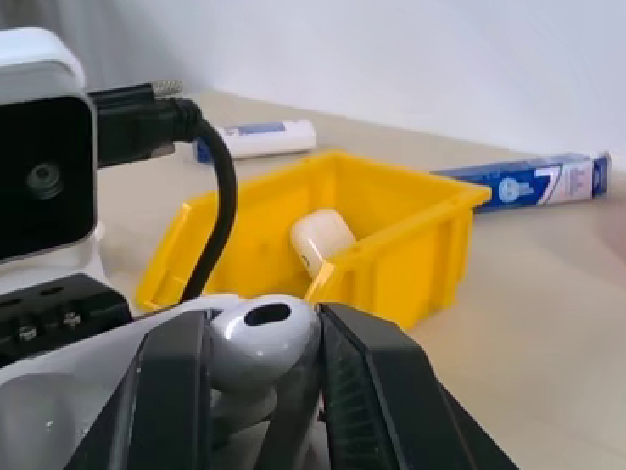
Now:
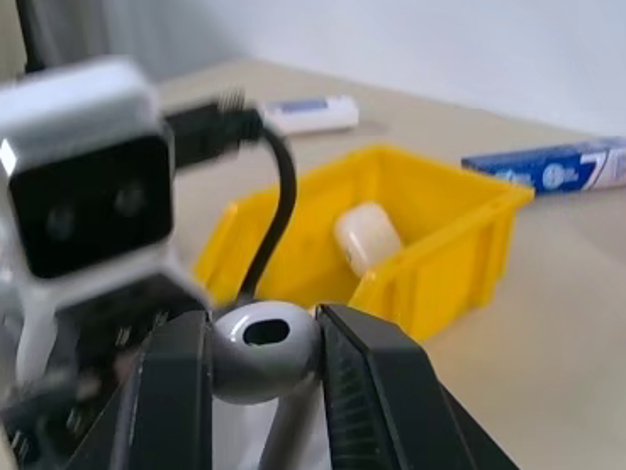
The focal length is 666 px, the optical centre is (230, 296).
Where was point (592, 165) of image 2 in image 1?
[547, 179]
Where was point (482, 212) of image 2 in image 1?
[440, 208]
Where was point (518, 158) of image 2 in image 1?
[473, 172]
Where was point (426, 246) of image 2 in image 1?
[384, 237]
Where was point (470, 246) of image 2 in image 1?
[430, 243]
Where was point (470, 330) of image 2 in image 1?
[432, 332]
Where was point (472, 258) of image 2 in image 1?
[432, 257]
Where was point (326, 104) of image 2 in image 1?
[283, 127]
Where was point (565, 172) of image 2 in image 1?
[521, 186]
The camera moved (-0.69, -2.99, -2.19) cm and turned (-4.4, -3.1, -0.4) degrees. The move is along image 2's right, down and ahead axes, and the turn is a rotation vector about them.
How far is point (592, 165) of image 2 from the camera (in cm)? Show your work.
Match in image 1: (547, 179)
Lens distortion: small
Without the rotation = (547, 179) rotated by (4.4, 3.1, 0.4) degrees = (599, 124)
Disparity in y = 124 - 165 = -41 px
Pixels from centre = 124 - 296 = -172 px
Depth = (focal length * move down - pixels from centre * move ahead) / disparity = (666 * (-2.99) - (-172) * (-2.19)) / (-41) = (-1991.34 - 376.68) / (-41) = -2368.02 / (-41) = 57.8 cm
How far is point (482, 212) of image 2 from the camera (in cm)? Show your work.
Match in image 1: (440, 208)
Lens distortion: small
Without the rotation = (440, 208) rotated by (4.4, 3.1, 0.4) degrees = (484, 155)
Disparity in y = 155 - 212 = -57 px
Pixels from centre = 155 - 296 = -141 px
Depth = (focal length * move down - pixels from centre * move ahead) / disparity = (666 * (-2.99) - (-141) * (-2.19)) / (-57) = (-1991.34 - 308.79) / (-57) = -2300.13 / (-57) = 40.4 cm
